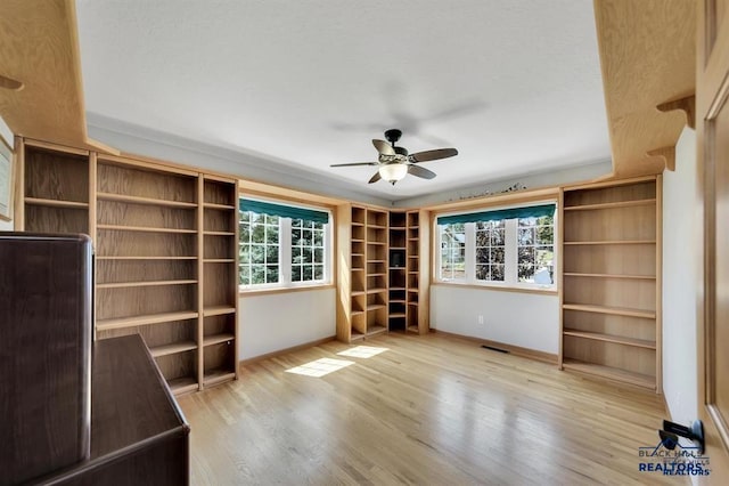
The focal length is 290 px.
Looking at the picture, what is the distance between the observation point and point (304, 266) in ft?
14.4

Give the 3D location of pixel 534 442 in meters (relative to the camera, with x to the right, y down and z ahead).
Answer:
(1.23, 1.43, 2.11)

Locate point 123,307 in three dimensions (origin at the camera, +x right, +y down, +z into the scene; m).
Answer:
(-2.19, 0.58, 2.65)

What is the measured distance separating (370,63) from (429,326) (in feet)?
14.2

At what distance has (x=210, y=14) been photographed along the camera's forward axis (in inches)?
53.2

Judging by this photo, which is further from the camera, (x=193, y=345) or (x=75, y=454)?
(x=193, y=345)

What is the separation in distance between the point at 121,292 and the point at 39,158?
1.21m

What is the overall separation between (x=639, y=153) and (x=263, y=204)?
3763 millimetres

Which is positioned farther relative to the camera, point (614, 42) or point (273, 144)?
point (273, 144)

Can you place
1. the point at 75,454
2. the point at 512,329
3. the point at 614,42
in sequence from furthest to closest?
the point at 512,329 > the point at 614,42 > the point at 75,454

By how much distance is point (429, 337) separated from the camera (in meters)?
4.77

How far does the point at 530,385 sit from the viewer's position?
3.02 metres

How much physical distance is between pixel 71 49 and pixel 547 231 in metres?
4.59

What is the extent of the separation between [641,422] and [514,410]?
96cm

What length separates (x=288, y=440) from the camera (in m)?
2.12

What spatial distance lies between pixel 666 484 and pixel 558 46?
2.59 m

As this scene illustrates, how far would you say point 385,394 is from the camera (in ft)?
9.25

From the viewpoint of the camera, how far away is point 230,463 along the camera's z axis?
1895 millimetres

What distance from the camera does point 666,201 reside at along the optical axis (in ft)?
8.60

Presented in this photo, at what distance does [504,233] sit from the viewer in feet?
14.1

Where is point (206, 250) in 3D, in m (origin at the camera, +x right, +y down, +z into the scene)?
(-1.70, 0.08, 3.15)

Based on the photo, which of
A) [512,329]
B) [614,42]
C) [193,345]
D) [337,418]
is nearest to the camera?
[614,42]

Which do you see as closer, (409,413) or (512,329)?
(409,413)
